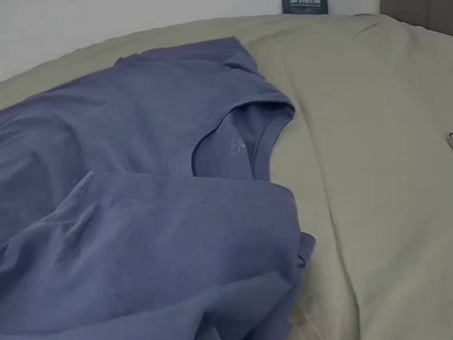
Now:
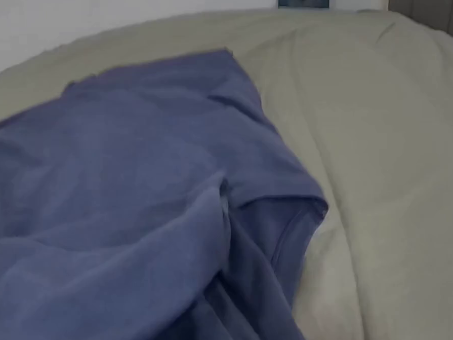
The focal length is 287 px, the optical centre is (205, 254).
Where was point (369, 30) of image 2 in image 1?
[354, 26]
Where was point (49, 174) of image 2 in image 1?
[112, 107]
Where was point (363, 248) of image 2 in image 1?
[319, 127]
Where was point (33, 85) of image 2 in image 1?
[80, 68]
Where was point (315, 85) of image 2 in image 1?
[298, 58]
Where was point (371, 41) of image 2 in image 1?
[352, 33]
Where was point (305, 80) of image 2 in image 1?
[292, 56]
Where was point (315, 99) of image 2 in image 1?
[297, 65]
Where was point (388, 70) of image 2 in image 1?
[358, 49]
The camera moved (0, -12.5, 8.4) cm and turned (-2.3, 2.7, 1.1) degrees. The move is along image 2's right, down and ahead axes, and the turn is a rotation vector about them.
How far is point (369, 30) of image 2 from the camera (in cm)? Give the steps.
Same point in image 1: (354, 26)
Lens distortion: too large to triangulate
Depth by eye ≈ 37.6 cm
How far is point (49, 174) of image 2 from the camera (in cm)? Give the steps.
Same point in image 1: (112, 107)
Lens distortion: too large to triangulate
Depth by eye ≈ 22.1 cm
